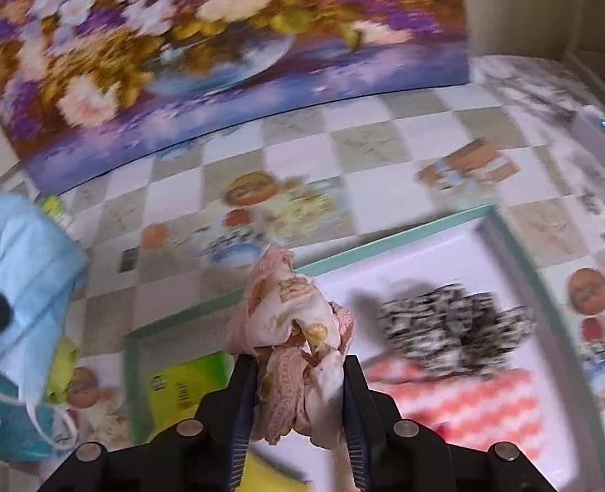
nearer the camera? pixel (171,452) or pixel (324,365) pixel (171,452)
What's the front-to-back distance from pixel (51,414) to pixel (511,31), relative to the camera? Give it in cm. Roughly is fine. ~12 centimetres
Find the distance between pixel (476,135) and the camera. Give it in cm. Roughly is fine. ~29 centimetres
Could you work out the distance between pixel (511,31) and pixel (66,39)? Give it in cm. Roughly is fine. ~57 centimetres
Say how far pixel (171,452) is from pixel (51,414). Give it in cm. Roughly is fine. ~29 centimetres
